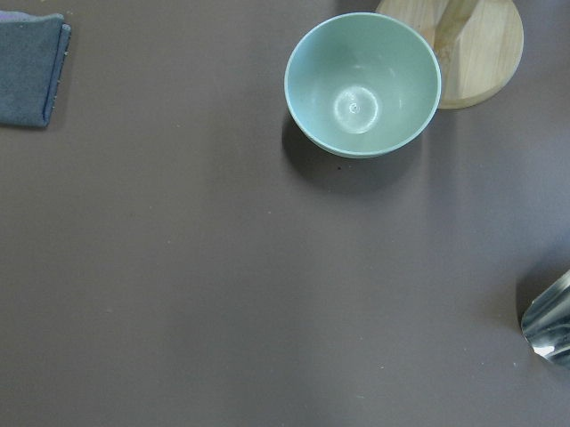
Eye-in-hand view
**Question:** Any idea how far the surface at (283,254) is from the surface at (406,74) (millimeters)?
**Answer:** Just about 204 millimeters.

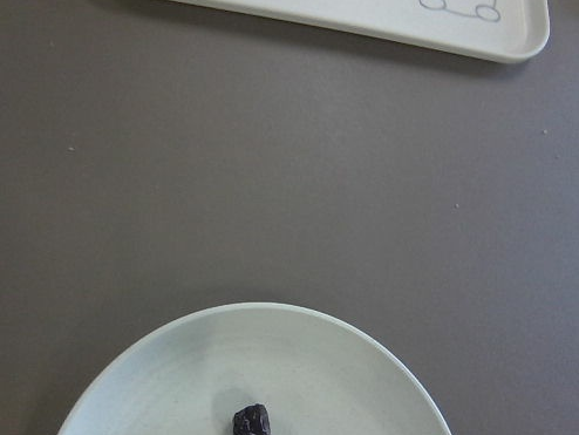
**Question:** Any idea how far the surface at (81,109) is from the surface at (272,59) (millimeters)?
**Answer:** Just about 116 millimeters.

